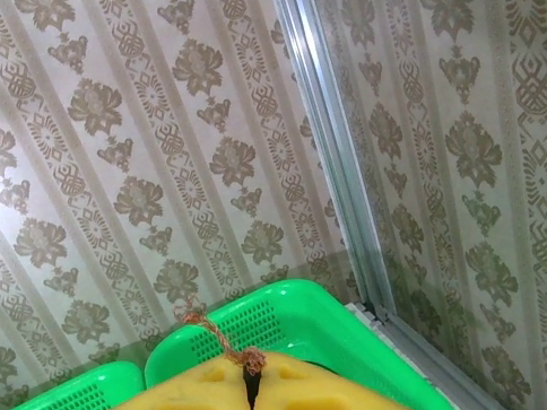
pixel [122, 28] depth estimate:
53 cm
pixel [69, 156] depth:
55 cm
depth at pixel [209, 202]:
63 cm
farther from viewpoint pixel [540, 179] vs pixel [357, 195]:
Pixel [357, 195]
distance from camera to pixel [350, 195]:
67 cm
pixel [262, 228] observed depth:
67 cm
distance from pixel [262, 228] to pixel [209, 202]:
9 cm
